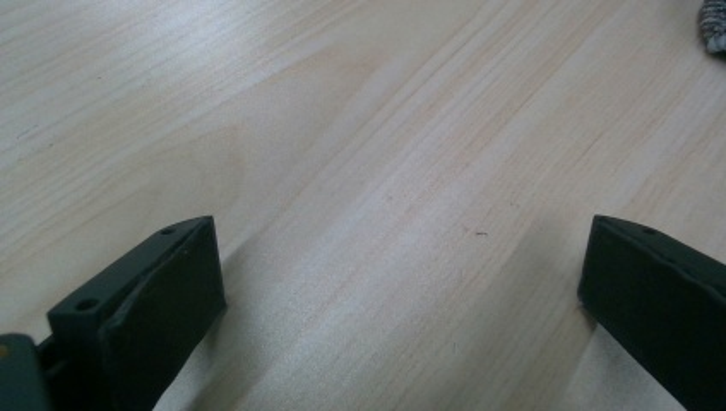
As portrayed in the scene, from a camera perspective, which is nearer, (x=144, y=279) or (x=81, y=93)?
(x=144, y=279)

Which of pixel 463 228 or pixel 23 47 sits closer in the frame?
pixel 463 228

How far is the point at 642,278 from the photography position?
69 mm

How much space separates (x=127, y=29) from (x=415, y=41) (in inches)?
4.45

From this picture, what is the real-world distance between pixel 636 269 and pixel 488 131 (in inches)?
2.63

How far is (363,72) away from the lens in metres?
0.136

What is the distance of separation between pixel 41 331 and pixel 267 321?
0.185 feet

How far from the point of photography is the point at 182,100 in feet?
0.423

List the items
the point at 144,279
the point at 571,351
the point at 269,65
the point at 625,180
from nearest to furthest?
1. the point at 144,279
2. the point at 571,351
3. the point at 625,180
4. the point at 269,65

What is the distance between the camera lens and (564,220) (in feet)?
0.364

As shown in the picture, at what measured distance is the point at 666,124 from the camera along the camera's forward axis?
0.127 metres

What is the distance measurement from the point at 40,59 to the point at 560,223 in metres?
0.191

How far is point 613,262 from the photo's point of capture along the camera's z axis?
77 millimetres

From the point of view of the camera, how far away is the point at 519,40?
145 mm

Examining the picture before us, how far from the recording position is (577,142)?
0.404 ft

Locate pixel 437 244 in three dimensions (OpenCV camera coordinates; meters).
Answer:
(0.021, 0.011, 0.107)

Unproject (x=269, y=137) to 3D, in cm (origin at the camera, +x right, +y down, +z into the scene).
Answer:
(-3.1, -2.2, 12.3)
